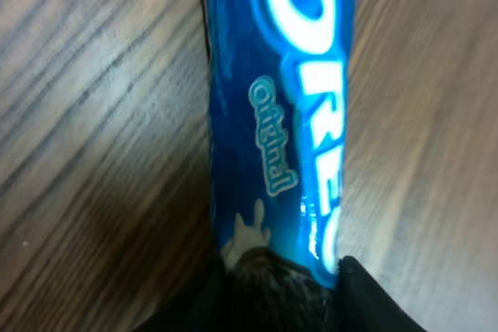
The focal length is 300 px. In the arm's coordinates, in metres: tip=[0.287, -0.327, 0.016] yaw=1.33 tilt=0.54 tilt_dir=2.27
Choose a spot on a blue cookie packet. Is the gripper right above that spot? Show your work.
Blue cookie packet: at (280, 40)
Where the gripper would land: (252, 250)
Error right in the image: about -0.004 m
Error up in the image: about 0.066 m
Image right, in the arm's axes = (cos(yaw), sin(yaw)) = (cos(1.33), sin(1.33)) = (0.238, 0.971)
Image up, in the arm's axes = (-sin(yaw), cos(yaw)) = (-0.971, 0.238)
Move = error right * image right + error up * image up = -0.004 * (0.238, 0.971) + 0.066 * (-0.971, 0.238) = (-0.065, 0.012) m
Target = tip + move = (0.287, -0.327) + (-0.065, 0.012) = (0.222, -0.315) m
Length of the move = sqrt((-0.065)^2 + 0.012^2) = 0.066 m
Lined up (within 0.02 m)? 0.066 >= 0.02, so no
